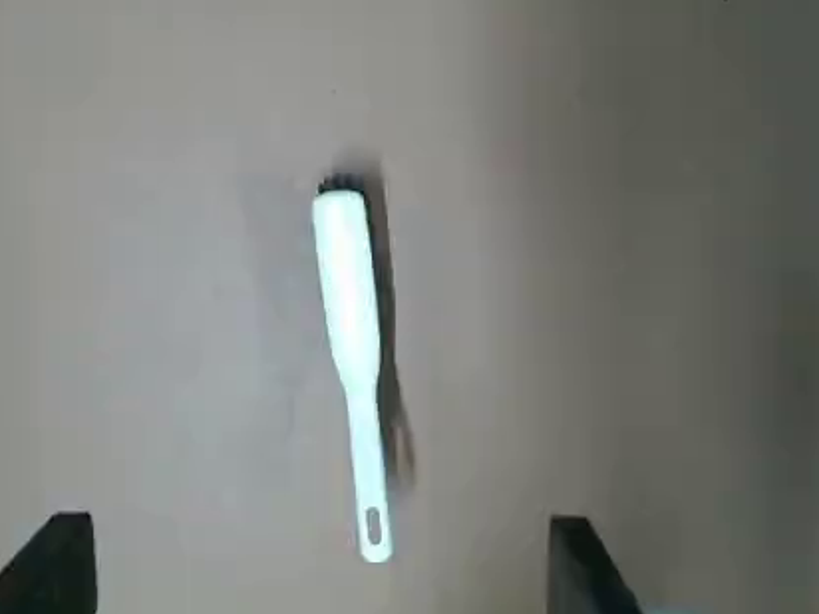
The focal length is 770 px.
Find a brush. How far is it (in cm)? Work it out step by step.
Position in the image: (350, 360)
Edge pixels: (335, 177), (381, 562)
Span in pixels = √((381 − 335)² + (562 − 177)²) = 388 px
Actual span ≈ 29.3 cm
Depth = focal length × actual span / span in pixels = 770 × 29.3 / 388 = 58.1 cm
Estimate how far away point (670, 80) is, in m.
0.582
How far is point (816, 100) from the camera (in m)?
0.581
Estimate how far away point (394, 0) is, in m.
0.578
